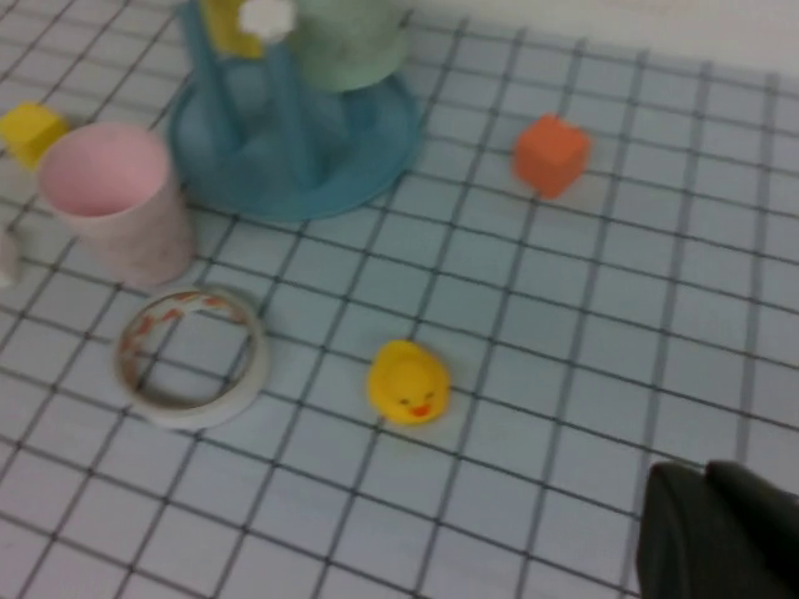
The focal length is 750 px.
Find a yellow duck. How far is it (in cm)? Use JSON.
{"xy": [408, 379], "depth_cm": 41.6}
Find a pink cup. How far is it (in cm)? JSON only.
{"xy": [106, 177], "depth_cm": 47.6}
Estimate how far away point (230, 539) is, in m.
0.41
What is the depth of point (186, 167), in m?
0.56
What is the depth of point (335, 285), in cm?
50.1
